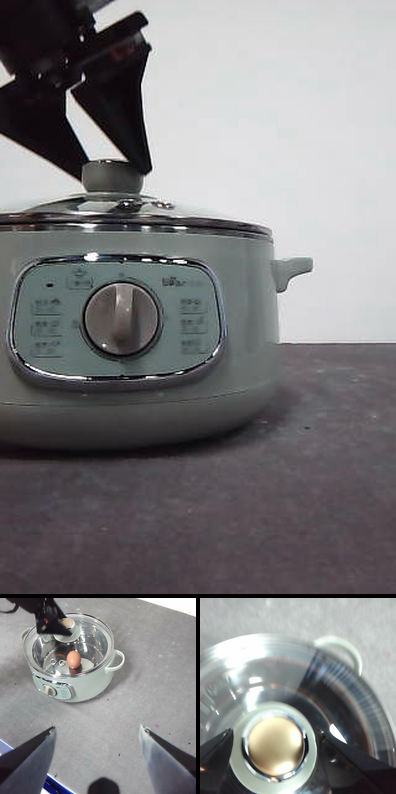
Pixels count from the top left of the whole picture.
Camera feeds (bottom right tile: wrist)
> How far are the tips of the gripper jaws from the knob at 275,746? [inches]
Estimated at 0.5 in.
